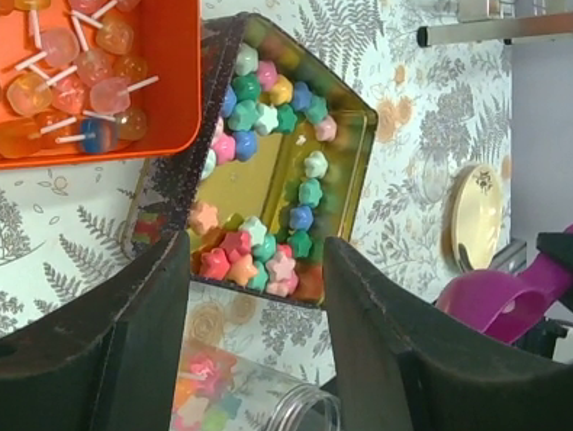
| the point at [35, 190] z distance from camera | 30.8 cm |
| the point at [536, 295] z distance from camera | 34.3 cm |
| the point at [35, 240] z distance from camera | 31.1 cm |
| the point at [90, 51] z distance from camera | 31.2 cm |
